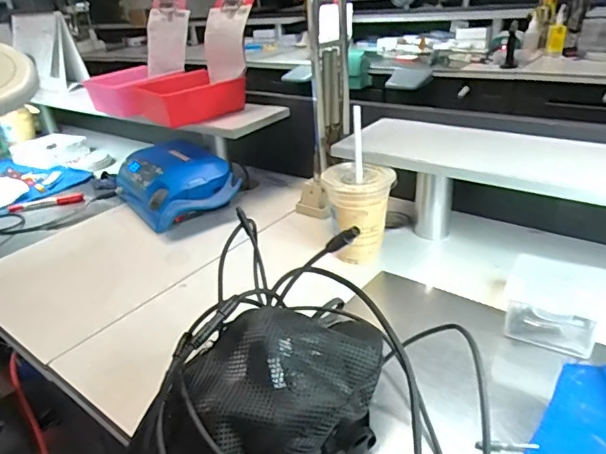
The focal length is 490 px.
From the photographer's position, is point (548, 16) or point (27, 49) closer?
point (27, 49)

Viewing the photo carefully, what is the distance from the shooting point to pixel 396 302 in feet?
2.277

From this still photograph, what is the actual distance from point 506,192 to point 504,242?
0.299 ft

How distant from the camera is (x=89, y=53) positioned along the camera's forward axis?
250.2 centimetres

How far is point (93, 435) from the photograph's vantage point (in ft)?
2.298

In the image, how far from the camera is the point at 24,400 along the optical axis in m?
0.624

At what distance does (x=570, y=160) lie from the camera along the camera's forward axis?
26.78 inches

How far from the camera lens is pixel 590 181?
2.180ft

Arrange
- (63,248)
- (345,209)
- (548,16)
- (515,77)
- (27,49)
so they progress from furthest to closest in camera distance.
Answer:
(548,16), (515,77), (27,49), (63,248), (345,209)

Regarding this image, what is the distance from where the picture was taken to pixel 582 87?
4.938 ft

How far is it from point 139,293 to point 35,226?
317 mm

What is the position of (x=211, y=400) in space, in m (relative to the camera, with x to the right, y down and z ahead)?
(-0.076, 0.144, 0.399)

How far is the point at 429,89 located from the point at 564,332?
1.386 m

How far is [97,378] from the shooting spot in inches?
21.47

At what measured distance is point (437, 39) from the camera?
2.093 metres

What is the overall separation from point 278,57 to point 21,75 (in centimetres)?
180.4

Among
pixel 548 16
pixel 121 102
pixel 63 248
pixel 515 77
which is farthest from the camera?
pixel 548 16

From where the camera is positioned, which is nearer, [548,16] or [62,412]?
[62,412]

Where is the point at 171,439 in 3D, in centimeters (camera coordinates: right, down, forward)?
(-9.8, 15.9, 35.9)

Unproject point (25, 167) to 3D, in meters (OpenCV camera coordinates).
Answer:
(-0.595, -0.128, 1.010)

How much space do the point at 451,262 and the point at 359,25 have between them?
1.912m

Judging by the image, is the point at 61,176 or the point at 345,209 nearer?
the point at 345,209

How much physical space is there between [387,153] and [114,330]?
0.409 m
